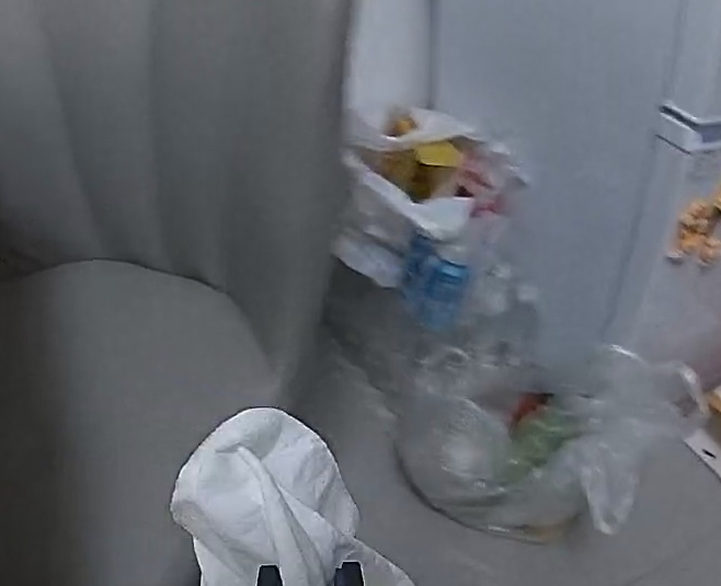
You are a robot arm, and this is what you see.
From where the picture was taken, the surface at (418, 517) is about 0.97 meters away.
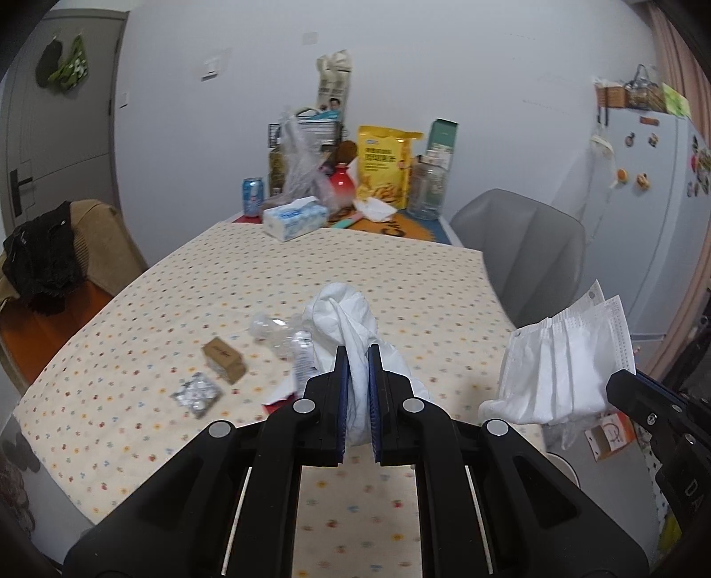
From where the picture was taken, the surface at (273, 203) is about 0.71 meters away.
